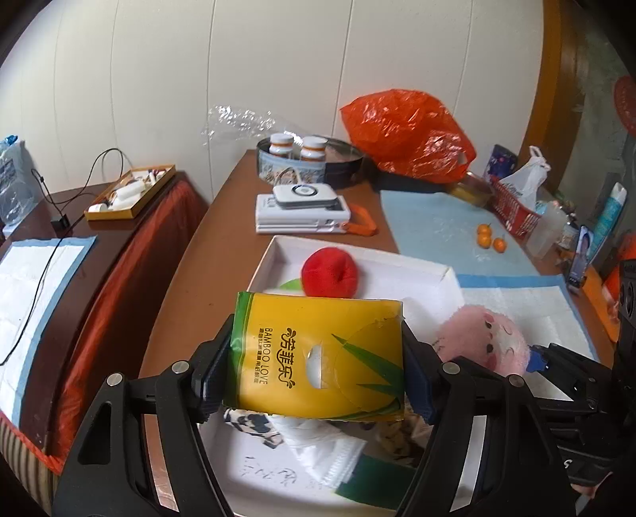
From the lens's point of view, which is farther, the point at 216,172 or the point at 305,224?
the point at 216,172

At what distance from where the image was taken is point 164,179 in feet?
2.053

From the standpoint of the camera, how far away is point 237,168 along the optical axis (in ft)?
1.864

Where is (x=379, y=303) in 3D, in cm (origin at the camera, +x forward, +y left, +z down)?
(9.7, -2.7, 1.8)

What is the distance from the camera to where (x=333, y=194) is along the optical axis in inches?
15.13

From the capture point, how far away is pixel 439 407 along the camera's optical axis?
60 millimetres

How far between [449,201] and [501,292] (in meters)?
0.271

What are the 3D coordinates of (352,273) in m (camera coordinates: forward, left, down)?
(0.271, -0.042, 0.015)

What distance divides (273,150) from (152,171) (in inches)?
19.14

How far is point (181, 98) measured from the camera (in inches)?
21.49

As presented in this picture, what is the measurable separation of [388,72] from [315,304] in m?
0.748

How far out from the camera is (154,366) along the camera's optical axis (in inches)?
7.61

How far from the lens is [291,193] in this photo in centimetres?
37.0

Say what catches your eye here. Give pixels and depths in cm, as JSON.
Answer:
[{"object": "white tray", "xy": [398, 267], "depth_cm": 31.8}, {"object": "red yarn ball", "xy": [329, 273], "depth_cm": 25.2}, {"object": "yellow tissue pack", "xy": [318, 358], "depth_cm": 8.5}]

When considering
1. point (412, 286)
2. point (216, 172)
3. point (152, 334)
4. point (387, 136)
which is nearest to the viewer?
point (152, 334)

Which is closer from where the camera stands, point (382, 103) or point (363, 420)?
point (363, 420)

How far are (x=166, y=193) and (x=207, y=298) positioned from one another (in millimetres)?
524

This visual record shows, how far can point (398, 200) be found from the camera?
505 mm
